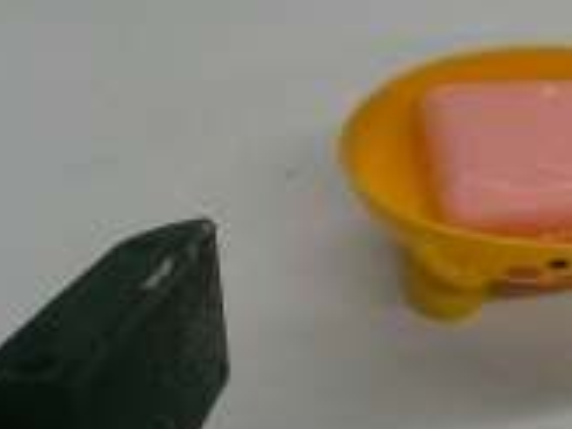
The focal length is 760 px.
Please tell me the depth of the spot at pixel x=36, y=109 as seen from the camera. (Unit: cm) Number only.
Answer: 29.2
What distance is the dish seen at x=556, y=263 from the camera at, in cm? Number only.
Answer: 18.9
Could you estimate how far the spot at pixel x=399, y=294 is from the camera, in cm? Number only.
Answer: 24.1
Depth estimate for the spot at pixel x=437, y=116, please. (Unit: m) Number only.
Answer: 0.215
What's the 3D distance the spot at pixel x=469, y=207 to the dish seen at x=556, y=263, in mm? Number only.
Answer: 27
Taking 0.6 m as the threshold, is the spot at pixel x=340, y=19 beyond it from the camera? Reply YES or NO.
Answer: NO.
